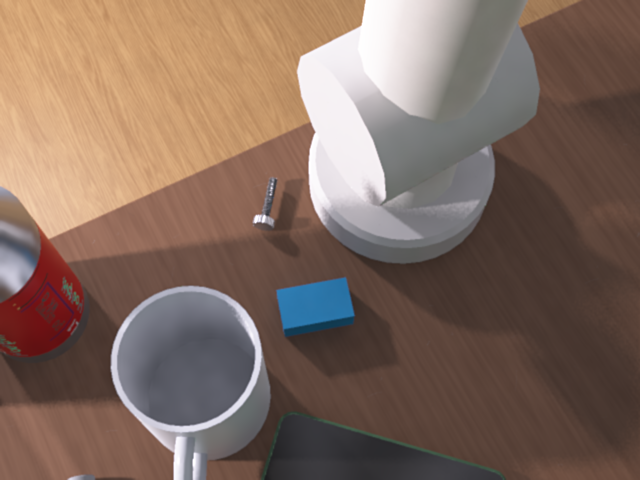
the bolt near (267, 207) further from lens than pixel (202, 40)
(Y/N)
N.

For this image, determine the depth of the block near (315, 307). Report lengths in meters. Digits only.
0.546

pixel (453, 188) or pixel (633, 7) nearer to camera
pixel (453, 188)

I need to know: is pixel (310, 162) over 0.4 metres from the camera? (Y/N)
Y.

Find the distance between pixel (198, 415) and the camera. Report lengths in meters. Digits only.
0.532

